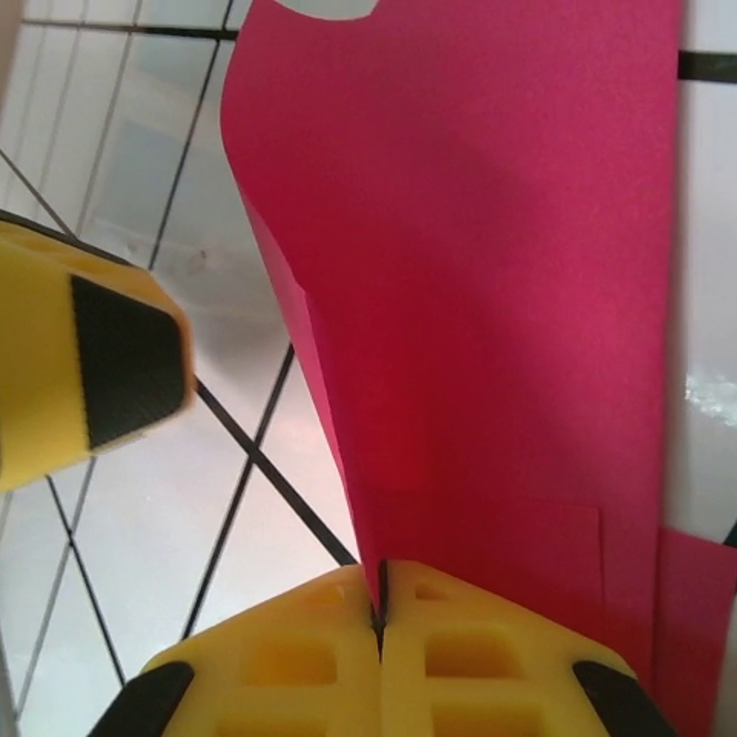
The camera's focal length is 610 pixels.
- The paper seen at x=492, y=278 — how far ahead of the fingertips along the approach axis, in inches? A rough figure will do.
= 1
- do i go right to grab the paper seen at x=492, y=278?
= Yes.
